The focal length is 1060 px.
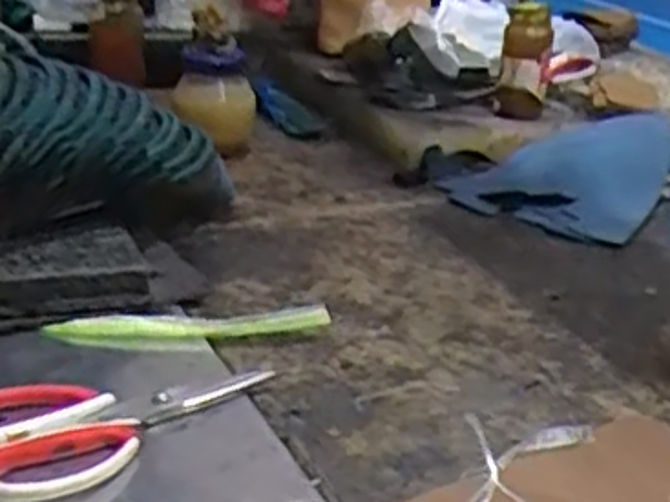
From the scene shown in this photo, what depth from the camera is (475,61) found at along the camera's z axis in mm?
1325

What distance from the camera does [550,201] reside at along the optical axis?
1.085m

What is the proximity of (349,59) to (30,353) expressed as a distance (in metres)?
0.731

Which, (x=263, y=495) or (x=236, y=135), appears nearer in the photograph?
(x=263, y=495)

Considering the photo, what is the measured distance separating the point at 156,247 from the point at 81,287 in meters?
0.148

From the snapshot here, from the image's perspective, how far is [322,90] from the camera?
4.219ft

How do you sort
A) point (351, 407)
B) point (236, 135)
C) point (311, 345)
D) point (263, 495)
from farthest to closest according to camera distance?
1. point (236, 135)
2. point (311, 345)
3. point (351, 407)
4. point (263, 495)

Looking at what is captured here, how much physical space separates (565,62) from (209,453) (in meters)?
0.902

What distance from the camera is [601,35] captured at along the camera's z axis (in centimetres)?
151.6

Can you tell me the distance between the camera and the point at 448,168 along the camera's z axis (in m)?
1.154

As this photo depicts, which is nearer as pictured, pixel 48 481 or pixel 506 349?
pixel 48 481

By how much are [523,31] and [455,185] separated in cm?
24.8

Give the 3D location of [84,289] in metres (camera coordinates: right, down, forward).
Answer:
(-0.185, 0.029, 0.800)

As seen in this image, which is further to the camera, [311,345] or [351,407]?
[311,345]

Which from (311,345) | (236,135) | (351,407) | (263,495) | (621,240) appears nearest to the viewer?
(263,495)

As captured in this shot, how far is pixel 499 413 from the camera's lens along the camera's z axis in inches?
29.41

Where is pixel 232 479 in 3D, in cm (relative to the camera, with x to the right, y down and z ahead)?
(-6.1, 13.7, 64.0)

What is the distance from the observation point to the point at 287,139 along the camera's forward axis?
3.806 feet

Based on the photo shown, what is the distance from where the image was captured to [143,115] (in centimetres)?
89.9

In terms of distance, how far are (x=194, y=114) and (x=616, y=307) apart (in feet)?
1.552

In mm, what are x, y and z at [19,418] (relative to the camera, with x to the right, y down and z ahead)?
(-195, 104, 668)

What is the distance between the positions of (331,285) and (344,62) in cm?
57.0

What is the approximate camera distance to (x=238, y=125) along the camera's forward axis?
113.8 cm
